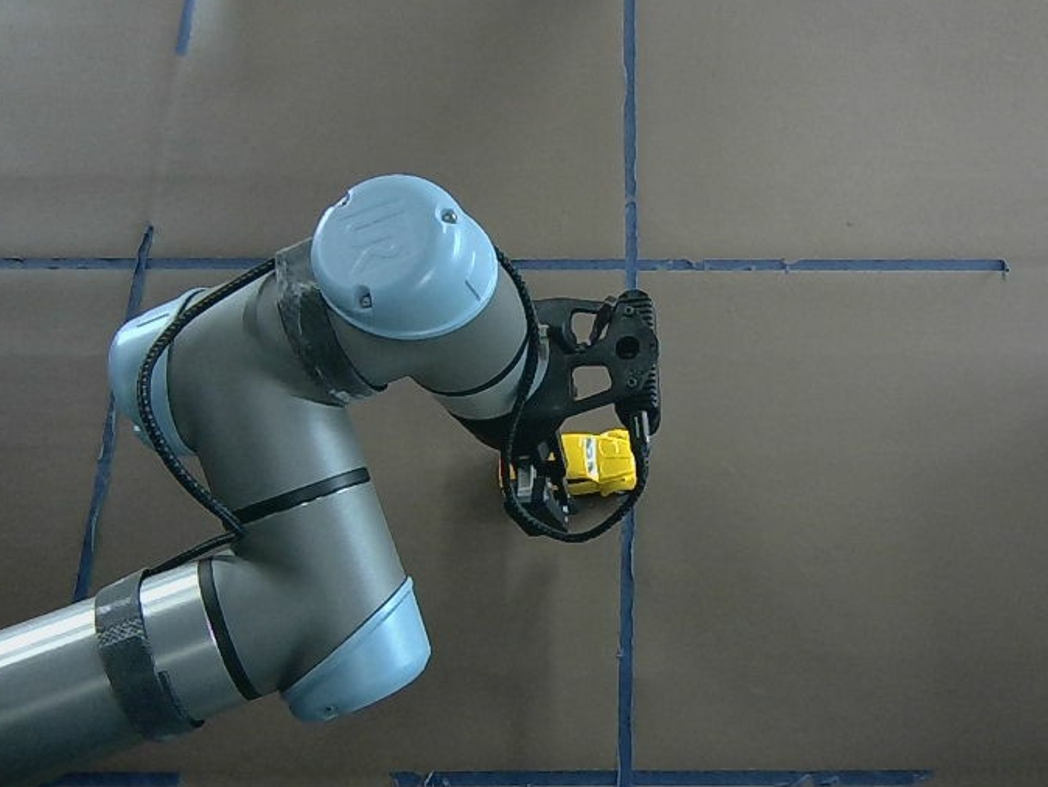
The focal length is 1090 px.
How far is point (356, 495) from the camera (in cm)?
54.1
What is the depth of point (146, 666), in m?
0.50
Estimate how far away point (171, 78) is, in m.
0.96
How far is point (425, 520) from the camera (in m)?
0.82
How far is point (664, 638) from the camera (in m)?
0.79
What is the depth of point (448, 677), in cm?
78.2
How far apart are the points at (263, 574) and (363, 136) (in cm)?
52.3
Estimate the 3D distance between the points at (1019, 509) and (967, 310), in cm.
17.0
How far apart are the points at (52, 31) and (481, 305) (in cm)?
70.1
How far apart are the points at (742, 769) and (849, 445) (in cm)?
25.4
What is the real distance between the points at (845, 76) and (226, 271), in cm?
55.7
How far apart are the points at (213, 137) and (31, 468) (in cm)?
31.2
